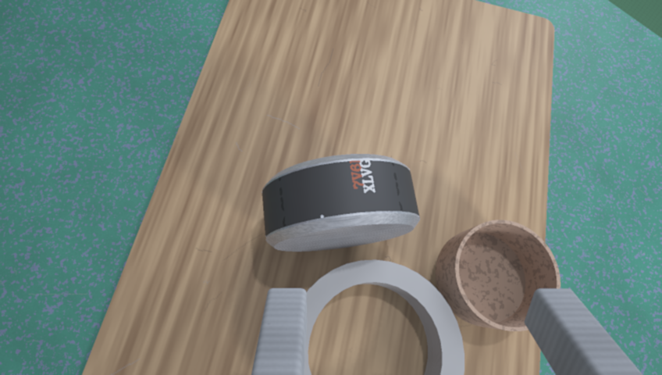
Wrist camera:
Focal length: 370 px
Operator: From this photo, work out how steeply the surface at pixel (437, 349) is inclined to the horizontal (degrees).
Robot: 90
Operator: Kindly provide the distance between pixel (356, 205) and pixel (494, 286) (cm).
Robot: 13.7
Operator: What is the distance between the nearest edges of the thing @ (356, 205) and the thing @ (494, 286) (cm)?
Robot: 3.1
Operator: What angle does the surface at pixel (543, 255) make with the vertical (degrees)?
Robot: 1
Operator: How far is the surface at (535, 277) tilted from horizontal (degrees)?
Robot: 89
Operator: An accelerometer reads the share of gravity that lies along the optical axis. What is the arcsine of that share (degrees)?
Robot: 72
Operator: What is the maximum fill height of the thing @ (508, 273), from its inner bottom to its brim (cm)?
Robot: 3.1
